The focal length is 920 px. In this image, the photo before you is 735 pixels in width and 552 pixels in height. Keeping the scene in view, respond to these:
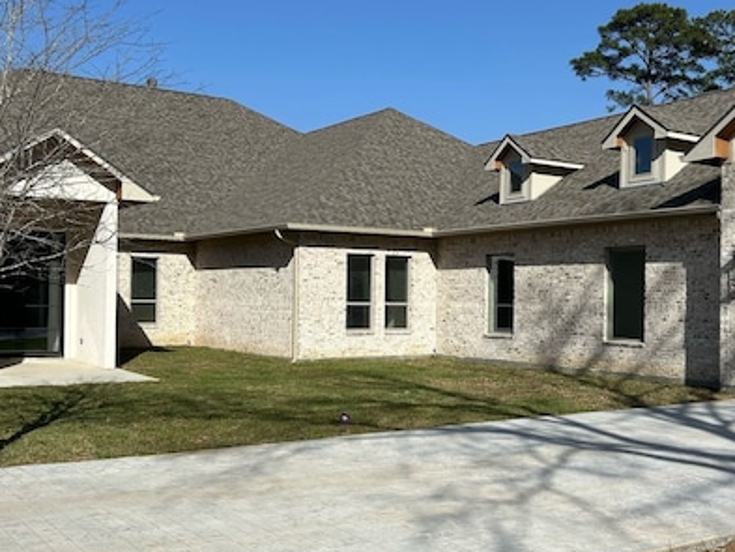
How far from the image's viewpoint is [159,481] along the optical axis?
8.82m

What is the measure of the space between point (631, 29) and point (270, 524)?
46.0 metres

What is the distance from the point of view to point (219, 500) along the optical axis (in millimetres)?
8014

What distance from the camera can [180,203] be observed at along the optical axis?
26821mm

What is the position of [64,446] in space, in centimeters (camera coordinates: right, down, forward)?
(-340, 192, 1066)

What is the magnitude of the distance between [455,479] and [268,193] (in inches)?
674

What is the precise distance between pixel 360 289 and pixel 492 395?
762 cm

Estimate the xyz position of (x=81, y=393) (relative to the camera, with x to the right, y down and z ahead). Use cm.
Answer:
(-460, 191, 1525)

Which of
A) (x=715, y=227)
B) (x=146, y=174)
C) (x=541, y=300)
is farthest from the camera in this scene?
(x=146, y=174)

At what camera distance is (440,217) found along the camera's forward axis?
24.0 metres

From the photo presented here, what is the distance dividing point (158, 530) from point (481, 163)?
71.0 ft

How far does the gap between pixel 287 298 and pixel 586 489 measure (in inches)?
576

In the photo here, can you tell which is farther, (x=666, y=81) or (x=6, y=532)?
(x=666, y=81)

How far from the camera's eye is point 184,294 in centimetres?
2656

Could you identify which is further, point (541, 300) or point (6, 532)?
point (541, 300)

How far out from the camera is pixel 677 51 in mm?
47210

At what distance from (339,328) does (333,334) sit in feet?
0.67

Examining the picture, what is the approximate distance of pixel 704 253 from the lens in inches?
664

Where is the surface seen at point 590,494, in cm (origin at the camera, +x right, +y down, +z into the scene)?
(198, 195, 804)

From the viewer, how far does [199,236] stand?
2484 centimetres

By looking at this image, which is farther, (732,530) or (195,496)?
(195,496)

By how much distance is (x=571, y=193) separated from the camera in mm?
20866

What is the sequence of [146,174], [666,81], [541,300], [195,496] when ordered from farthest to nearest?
[666,81]
[146,174]
[541,300]
[195,496]
